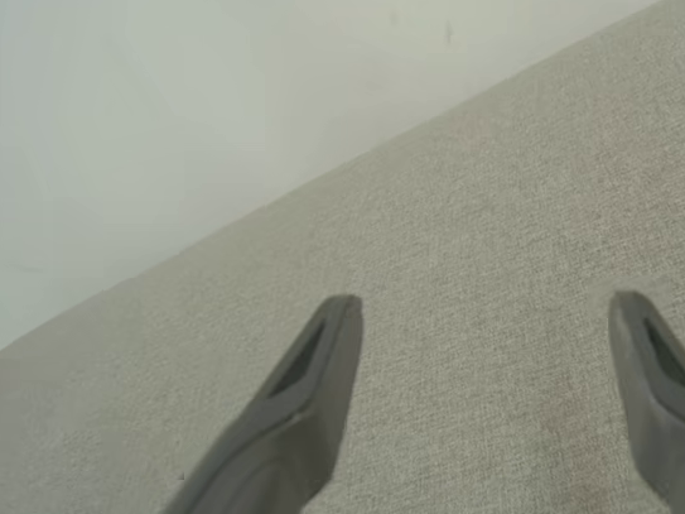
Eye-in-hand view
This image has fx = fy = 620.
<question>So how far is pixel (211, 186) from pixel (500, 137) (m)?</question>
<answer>Approximately 0.418 m</answer>
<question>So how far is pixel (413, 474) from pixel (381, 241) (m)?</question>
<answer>Approximately 0.138 m</answer>
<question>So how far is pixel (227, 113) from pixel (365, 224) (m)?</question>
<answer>Approximately 0.325 m</answer>
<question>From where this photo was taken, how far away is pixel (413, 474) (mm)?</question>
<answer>Approximately 207 mm</answer>
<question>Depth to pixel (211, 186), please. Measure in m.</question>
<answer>Approximately 0.683 m</answer>
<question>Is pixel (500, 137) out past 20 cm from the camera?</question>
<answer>Yes</answer>
